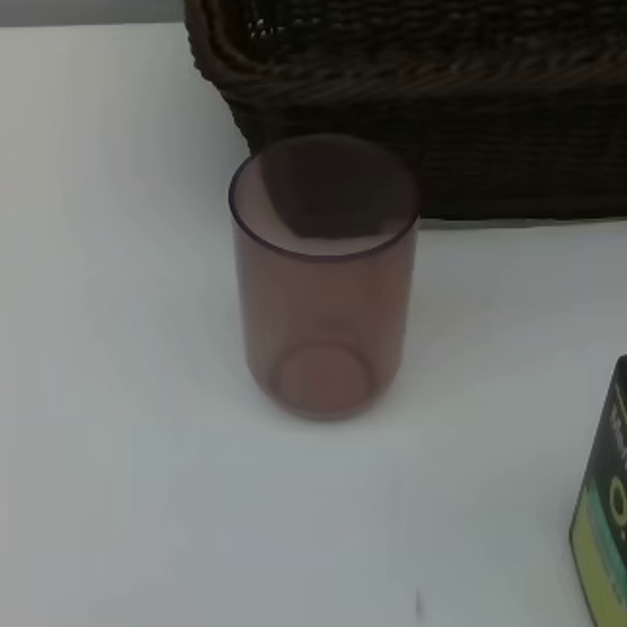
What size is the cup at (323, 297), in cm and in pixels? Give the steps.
Actual size ≈ 11.1 cm
Endpoints: (323, 134), (323, 420)
Apparent size = 420 − 134 = 286 px
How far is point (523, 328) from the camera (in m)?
0.510
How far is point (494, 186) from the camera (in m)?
0.524
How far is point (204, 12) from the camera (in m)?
0.490
